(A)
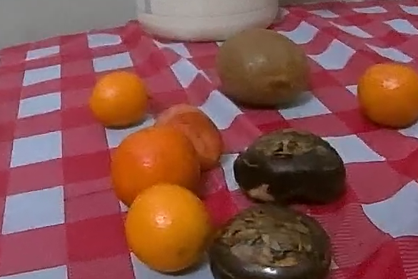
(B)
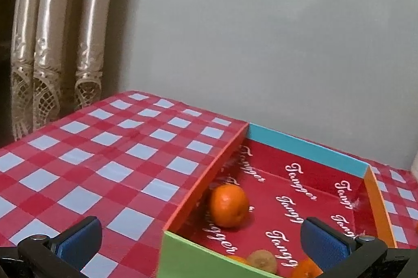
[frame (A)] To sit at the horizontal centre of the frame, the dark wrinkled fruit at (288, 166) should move left.
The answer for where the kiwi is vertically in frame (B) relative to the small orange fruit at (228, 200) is down.
